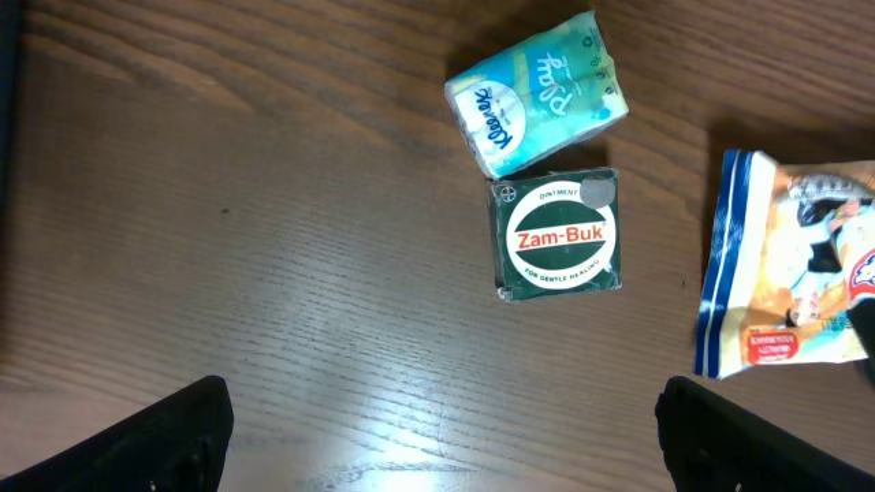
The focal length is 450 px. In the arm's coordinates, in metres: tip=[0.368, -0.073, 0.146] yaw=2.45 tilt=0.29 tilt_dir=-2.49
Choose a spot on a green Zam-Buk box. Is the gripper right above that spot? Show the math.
Green Zam-Buk box: at (554, 224)
Going straight down, the gripper lands at: (421, 259)
Gap right in the image ≈ 0.066 m
Gap up in the image ≈ 0.024 m
Image right, in the arm's axes = (cos(yaw), sin(yaw)) = (cos(2.45), sin(2.45)) = (-0.770, 0.638)
Image up, in the arm's axes = (-sin(yaw), cos(yaw)) = (-0.638, -0.770)
Move = gap right × image right + gap up × image up = 0.066 × (-0.770, 0.638) + 0.024 × (-0.638, -0.770) = (-0.066, 0.024) m
Target = tip + move = (0.368, -0.073) + (-0.066, 0.024) = (0.302, -0.049) m
Distance to move = √((-0.066)² + 0.024²) = 0.070 m
Lined up (within 0.02 m)? 0.070 ≥ 0.02, so no
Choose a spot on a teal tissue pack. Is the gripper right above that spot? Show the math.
Teal tissue pack: at (536, 100)
Going straight down, the gripper lands at: (421, 259)
Gap right in the image ≈ 0.052 m
Gap up in the image ≈ 0.082 m
Image right, in the arm's axes = (cos(yaw), sin(yaw)) = (cos(2.45), sin(2.45)) = (-0.770, 0.638)
Image up, in the arm's axes = (-sin(yaw), cos(yaw)) = (-0.638, -0.770)
Move = gap right × image right + gap up × image up = 0.052 × (-0.770, 0.638) + 0.082 × (-0.638, -0.770) = (-0.092, -0.030) m
Target = tip + move = (0.368, -0.073) + (-0.092, -0.030) = (0.276, -0.103) m
Distance to move = √((-0.092)² + (-0.030)²) = 0.097 m
Lined up (within 0.02 m)? 0.097 ≥ 0.02, so no
